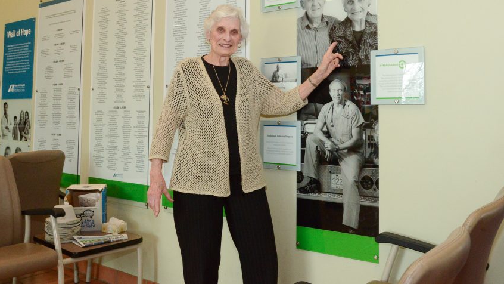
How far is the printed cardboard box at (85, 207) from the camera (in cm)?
318.0
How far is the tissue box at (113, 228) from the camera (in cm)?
306.8
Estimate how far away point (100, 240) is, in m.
2.875
